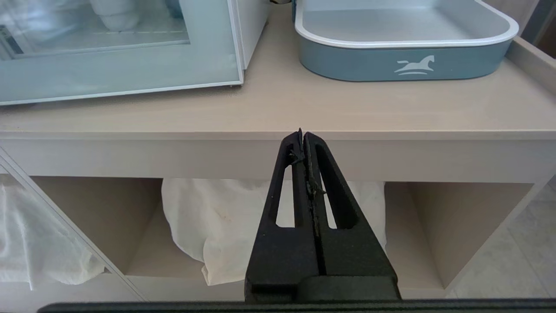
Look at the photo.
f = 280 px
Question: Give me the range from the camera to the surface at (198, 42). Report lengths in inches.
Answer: Roughly 15.2 inches.

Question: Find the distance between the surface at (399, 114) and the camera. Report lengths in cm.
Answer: Close to 37.3 centimeters.

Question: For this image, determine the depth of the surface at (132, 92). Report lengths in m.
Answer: I'd estimate 0.436 meters.

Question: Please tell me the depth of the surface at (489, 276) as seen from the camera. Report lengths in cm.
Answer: 105.7 centimeters or so.

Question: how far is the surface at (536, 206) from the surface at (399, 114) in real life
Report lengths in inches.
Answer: Best guess: 52.2 inches.

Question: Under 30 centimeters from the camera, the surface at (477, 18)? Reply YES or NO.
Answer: NO

